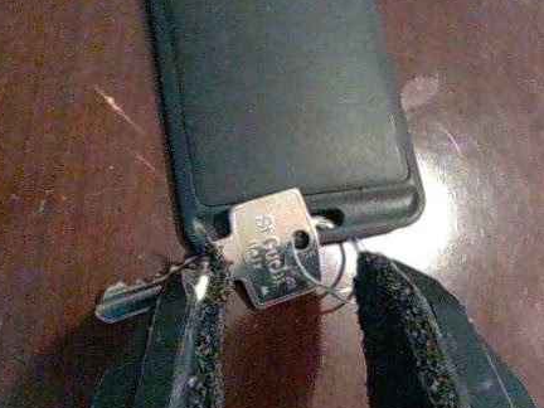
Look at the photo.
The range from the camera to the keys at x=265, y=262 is 0.112 metres.
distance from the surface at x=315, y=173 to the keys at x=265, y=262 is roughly 0.024 metres
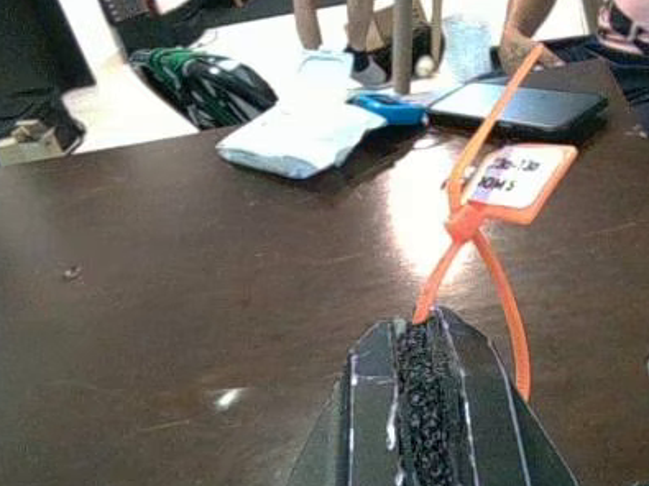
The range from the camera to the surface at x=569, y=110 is 0.540 metres.
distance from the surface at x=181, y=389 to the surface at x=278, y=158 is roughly 0.251 metres
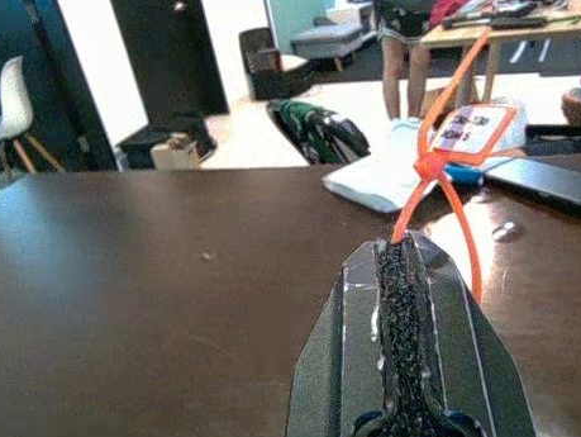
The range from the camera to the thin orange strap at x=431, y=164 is 0.097 metres.
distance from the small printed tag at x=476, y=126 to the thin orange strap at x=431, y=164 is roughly 0.014 metres
